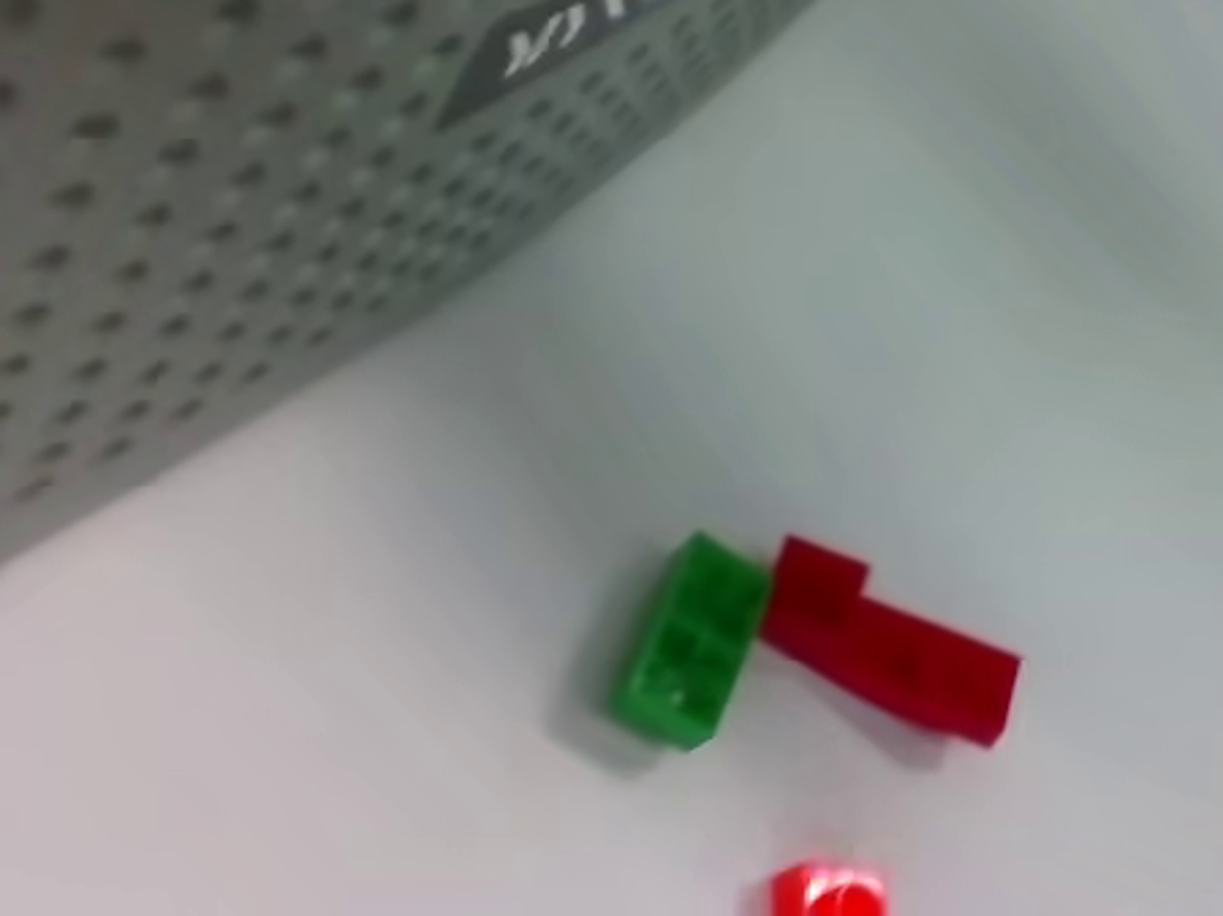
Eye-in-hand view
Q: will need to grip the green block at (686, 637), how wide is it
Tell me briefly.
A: 18 mm or so.
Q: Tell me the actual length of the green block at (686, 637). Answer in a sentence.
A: I'd guess 33 mm.
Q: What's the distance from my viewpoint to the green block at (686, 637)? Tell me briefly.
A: Somewhere near 264 mm.
